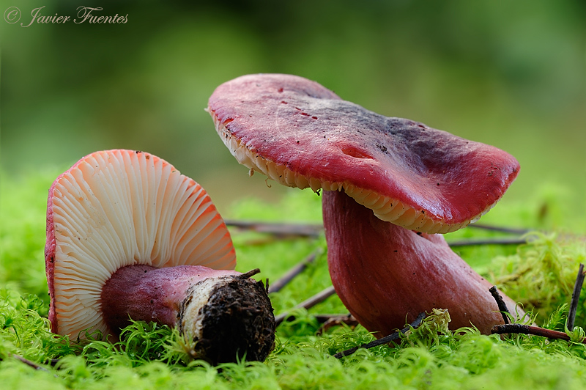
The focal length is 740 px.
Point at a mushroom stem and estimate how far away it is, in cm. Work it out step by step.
Location: (400, 271)
Endpoints: (325, 233), (502, 322)
Size in the image = √((502 - 325)² + (322 - 233)²) = 198 px
True size ≈ 4.7 cm
Distance from the camera = focal length × true size / size in the image = 740 × 4.7 / 198 = 17.6 cm
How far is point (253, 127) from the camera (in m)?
0.158
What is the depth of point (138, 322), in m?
0.163
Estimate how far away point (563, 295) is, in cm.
19.4
